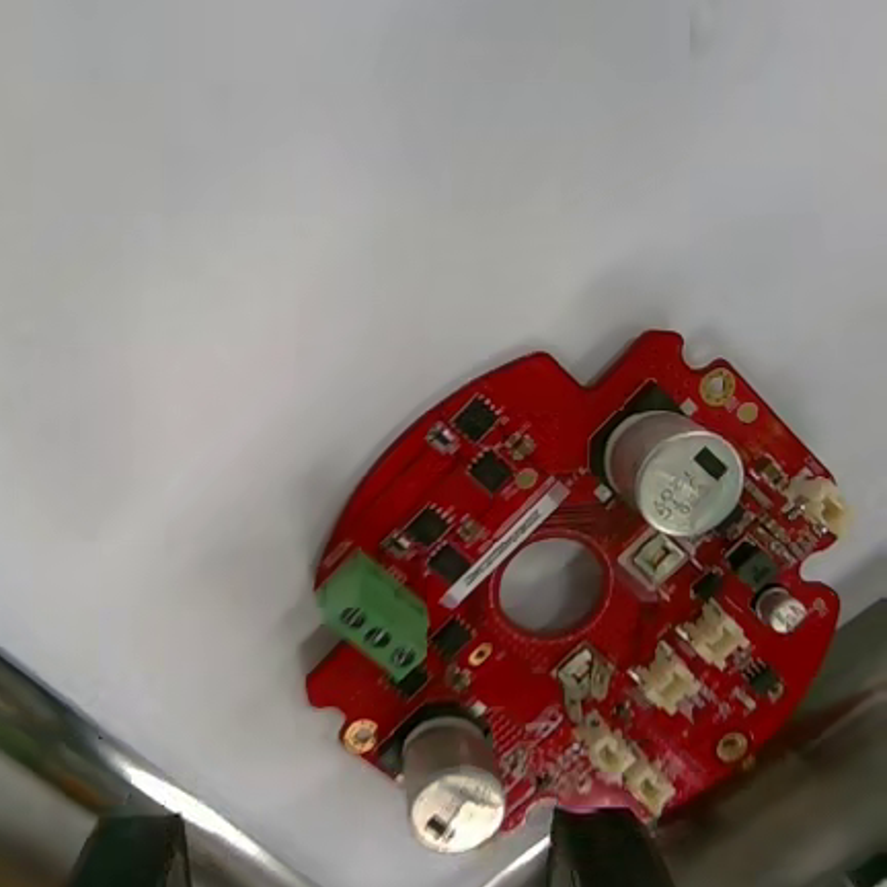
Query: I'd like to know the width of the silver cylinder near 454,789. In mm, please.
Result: 15 millimeters.
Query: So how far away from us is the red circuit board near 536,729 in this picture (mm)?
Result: 144 millimeters.
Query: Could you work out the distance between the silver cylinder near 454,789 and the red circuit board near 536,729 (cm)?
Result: 2.4 centimeters.
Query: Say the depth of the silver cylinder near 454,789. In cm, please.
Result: 12.7 centimeters.
